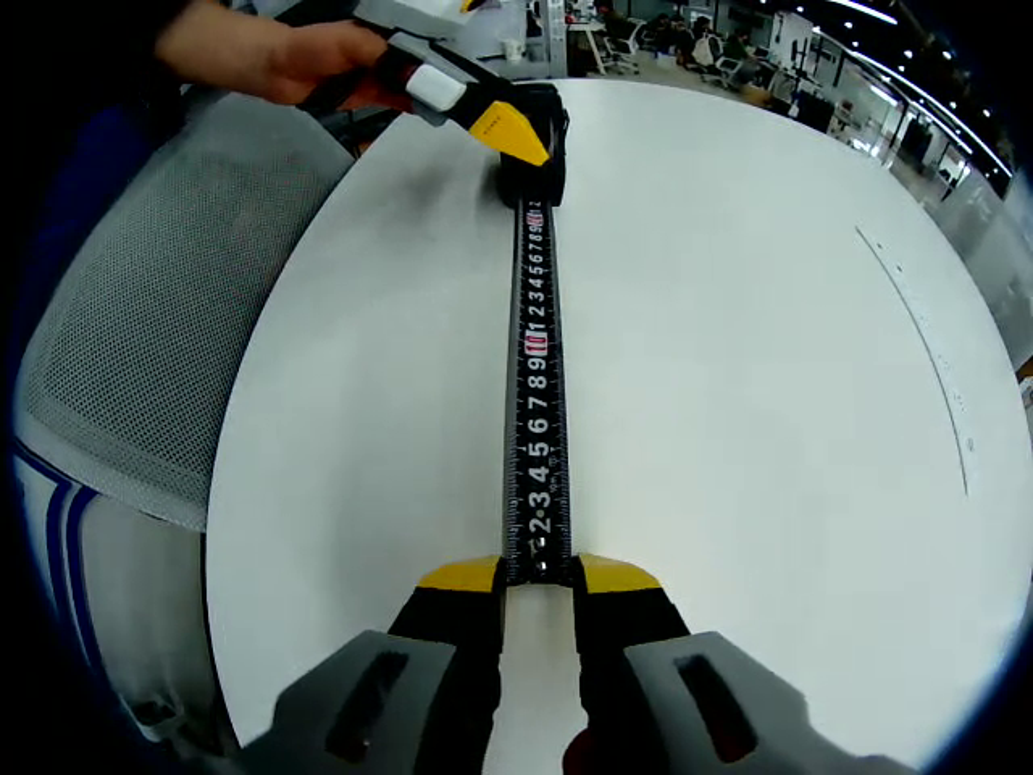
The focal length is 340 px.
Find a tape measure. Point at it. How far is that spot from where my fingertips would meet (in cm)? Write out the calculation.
Where the fingertips would meet: pixel (540, 552), depth ≈ 12.5 cm
Tape measure: pixel (536, 412), depth ≈ 13.7 cm
Ahead = object depth - fingertip depth = 13.7 - 12.5 = 1.2 cm
Right of the fingertips ≈ -0.2 cm
Down from the fingertips ≈ -5.5 cm
Straight-line distance = sqrt(ahead^2 + right^2 + down^2) = sqrt(1.2^2 + (-0.2)^2 + (-5.5)^2) = 5.6 cm
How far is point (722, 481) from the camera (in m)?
0.135
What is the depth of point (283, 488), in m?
0.150
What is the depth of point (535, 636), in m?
0.116
